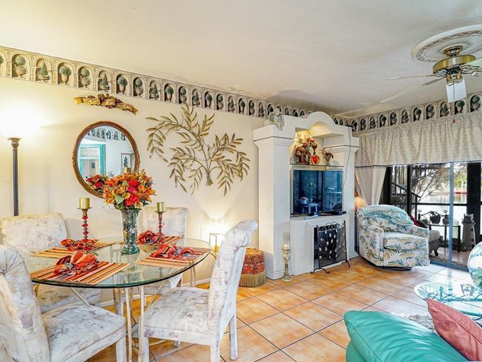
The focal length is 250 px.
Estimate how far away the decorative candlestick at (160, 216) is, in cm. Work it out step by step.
Opposite edges: (160, 201), (160, 235)
Physical span ≈ 26.7 cm
Span in pixels = 235 - 201 = 34 px
Distance = focal length × physical span / span in pixels = 250 × 26.7 / 34 = 196.3 cm
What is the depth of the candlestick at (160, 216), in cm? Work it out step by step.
Opposite edges: (160, 201), (160, 235)
Physical span ≈ 26.7 cm
Span in pixels = 235 - 201 = 34 px
Distance = focal length × physical span / span in pixels = 250 × 26.7 / 34 = 196.3 cm
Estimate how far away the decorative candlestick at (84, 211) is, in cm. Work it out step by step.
Opposite edges: (84, 196), (84, 239)
Physical span ≈ 30.5 cm
Span in pixels = 239 - 196 = 43 px
Distance = focal length × physical span / span in pixels = 250 × 30.5 / 43 = 177.3 cm
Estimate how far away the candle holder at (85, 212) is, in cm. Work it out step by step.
Opposite edges: (84, 197), (84, 239)
Physical span ≈ 30.4 cm
Span in pixels = 239 - 197 = 42 px
Distance = focal length × physical span / span in pixels = 250 × 30.4 / 42 = 181.0 cm
